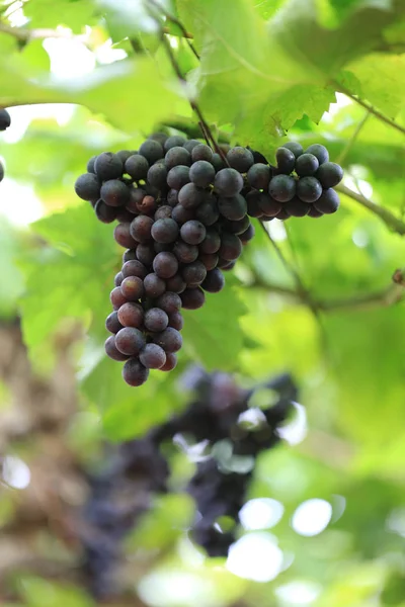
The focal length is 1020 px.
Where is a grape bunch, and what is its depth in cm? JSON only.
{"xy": [166, 239], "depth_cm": 66.2}
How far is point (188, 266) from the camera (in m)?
0.673
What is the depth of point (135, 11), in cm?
67.3
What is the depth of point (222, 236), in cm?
68.8
